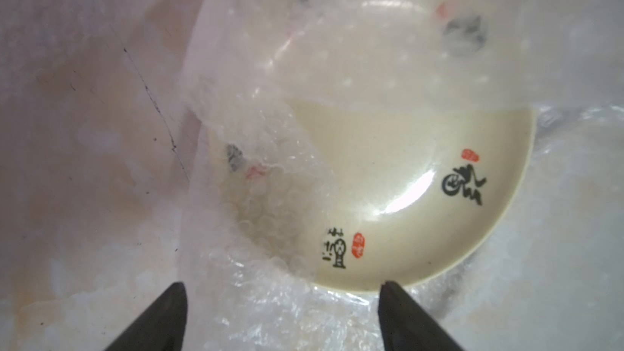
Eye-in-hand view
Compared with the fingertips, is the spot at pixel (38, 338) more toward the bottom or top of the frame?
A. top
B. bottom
B
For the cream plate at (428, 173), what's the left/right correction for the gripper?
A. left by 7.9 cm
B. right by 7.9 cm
B
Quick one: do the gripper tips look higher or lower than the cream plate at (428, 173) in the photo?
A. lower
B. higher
A
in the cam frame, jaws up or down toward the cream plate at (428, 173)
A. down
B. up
B
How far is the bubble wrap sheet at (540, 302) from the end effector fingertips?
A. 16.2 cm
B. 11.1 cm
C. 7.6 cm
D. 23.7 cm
A
